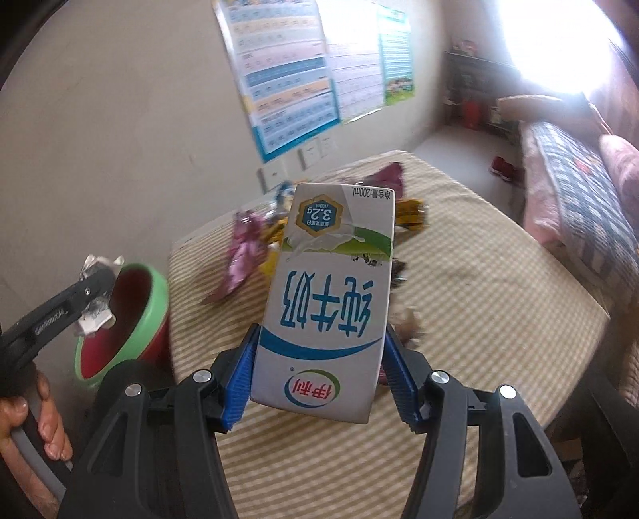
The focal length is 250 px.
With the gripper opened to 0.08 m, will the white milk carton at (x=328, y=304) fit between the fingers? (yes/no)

Yes

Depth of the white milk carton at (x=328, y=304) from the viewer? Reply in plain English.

The z-distance from the camera to the white milk carton at (x=328, y=304) is 9.9 cm.

